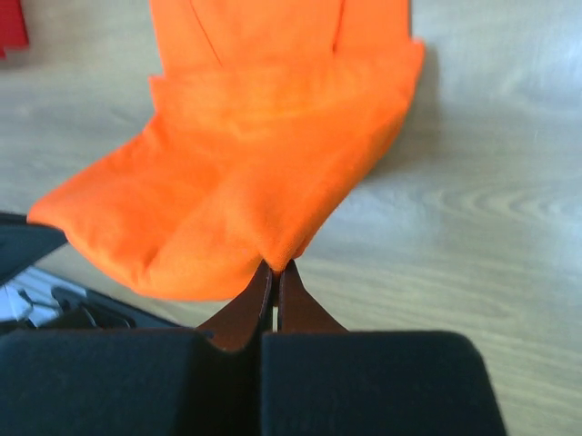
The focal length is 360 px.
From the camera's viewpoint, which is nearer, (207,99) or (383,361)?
(383,361)

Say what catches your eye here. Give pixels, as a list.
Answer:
- shirt [255,182]

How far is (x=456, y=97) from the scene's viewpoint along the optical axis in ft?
0.714

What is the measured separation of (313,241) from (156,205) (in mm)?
127

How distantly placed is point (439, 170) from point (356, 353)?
225 mm

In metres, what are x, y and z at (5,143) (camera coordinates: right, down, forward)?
(-0.432, -0.115, 0.528)

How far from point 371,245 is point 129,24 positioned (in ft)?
1.002

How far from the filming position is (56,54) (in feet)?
1.333

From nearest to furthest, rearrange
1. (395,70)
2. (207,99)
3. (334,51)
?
(395,70) → (334,51) → (207,99)

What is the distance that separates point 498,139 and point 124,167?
0.261 meters

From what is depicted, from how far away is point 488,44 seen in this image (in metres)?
0.202

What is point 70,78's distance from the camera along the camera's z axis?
0.406 m

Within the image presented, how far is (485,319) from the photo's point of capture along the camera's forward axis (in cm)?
24.5

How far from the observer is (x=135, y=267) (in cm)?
19.3

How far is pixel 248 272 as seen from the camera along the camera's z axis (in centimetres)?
15.7

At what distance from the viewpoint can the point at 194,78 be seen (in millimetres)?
295

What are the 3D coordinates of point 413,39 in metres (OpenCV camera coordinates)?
(0.074, -0.112, 0.219)

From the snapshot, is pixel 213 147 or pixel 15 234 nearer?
pixel 15 234
